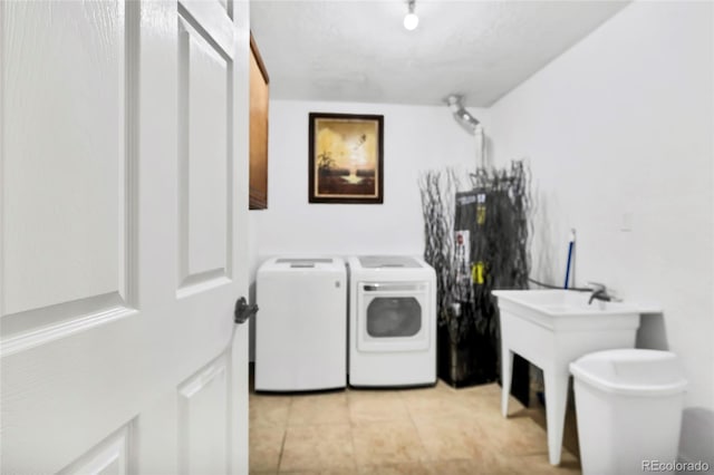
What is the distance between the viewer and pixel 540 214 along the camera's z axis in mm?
2691

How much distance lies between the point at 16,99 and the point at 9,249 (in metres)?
0.18

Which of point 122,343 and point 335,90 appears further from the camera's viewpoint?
point 335,90

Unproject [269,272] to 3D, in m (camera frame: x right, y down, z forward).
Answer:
(-0.63, 0.25, 2.62)

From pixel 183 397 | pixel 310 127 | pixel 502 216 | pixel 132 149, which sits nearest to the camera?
pixel 132 149

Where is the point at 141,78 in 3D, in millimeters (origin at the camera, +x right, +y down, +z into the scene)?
(-376, -277, 632)

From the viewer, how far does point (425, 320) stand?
2.75 m

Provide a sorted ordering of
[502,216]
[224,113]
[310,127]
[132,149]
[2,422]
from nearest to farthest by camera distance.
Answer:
[2,422]
[132,149]
[224,113]
[502,216]
[310,127]

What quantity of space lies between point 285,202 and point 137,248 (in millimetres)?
2673

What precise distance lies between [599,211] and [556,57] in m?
1.12

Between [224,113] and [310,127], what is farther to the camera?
[310,127]

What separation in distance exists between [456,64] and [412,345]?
81.0 inches

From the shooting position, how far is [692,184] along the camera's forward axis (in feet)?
5.17

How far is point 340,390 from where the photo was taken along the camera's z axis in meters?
2.69

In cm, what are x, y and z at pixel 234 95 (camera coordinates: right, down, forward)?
(-35, -41, 104)

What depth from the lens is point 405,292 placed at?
273 cm

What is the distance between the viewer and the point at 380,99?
3254mm

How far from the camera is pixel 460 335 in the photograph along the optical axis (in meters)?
2.70

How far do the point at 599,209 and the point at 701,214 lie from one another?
58cm

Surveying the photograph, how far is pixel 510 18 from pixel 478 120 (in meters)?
1.38

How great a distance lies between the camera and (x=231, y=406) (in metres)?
1.06

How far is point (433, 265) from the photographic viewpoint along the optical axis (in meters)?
3.08
